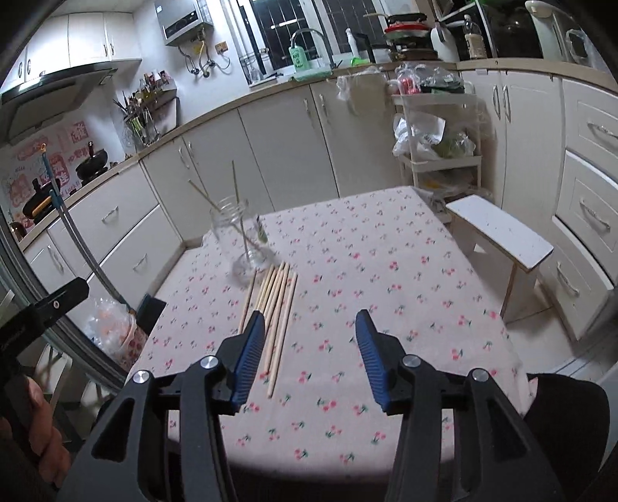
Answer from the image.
From the lens, the spot at pixel 275,445 is about 17.3 centimeters away.
In the real scene, the spot at pixel 478,199 and the spot at pixel 436,129 are separated by 30.9 centimeters, point to point.
The real-world distance between the spot at pixel 275,445 and the spot at pixel 411,175 is approximately 116.6 centimeters.
Relative to the camera, the spot at pixel 478,199 sits at a depth of 68.1 centimeters.
